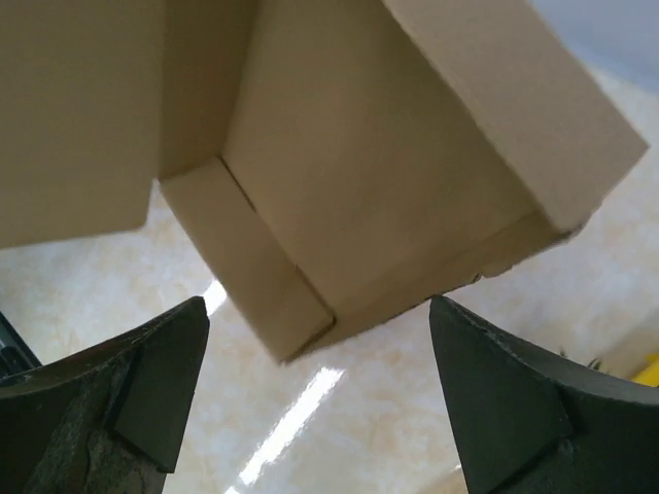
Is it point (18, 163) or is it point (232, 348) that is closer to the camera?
point (18, 163)

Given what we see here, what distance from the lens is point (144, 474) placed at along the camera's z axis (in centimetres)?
9.6

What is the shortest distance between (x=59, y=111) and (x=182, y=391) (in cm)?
19.2

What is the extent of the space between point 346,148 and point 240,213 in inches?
5.34

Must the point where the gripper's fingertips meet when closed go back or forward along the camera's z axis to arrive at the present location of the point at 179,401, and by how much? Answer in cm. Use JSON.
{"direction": "back", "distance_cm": 3.0}

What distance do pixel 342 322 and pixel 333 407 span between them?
5.07 inches

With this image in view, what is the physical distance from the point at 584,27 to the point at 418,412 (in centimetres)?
48.2

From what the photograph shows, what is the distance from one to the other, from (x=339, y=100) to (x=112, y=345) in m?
0.187

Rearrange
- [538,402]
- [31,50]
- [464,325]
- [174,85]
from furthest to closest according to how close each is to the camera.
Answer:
1. [174,85]
2. [31,50]
3. [464,325]
4. [538,402]

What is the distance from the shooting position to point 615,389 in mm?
71

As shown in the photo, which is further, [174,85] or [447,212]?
[174,85]

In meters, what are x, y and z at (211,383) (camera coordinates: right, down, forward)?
(-0.130, 0.146, 0.442)

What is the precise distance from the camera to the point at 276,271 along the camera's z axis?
34.5 cm

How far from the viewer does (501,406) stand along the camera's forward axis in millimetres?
91

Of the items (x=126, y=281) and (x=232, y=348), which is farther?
(x=126, y=281)

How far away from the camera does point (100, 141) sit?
0.855 ft

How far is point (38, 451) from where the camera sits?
0.060 metres

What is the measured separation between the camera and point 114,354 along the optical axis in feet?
0.290

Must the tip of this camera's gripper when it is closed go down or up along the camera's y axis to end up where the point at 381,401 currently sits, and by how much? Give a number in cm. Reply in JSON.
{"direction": "down", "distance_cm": 13.4}

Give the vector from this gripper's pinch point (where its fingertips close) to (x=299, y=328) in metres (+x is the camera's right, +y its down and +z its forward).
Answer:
(-0.021, 0.044, 0.184)

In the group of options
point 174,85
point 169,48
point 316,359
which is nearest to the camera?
point 169,48

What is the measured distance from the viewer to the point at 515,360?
88mm

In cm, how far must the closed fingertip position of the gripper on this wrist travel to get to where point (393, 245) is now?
12.6

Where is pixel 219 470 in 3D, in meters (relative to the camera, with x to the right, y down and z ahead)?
(-0.113, 0.228, 0.413)

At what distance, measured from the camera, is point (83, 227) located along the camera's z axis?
0.336 metres

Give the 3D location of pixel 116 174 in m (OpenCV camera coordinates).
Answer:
(-0.158, -0.057, 0.298)

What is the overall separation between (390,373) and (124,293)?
33.2 centimetres
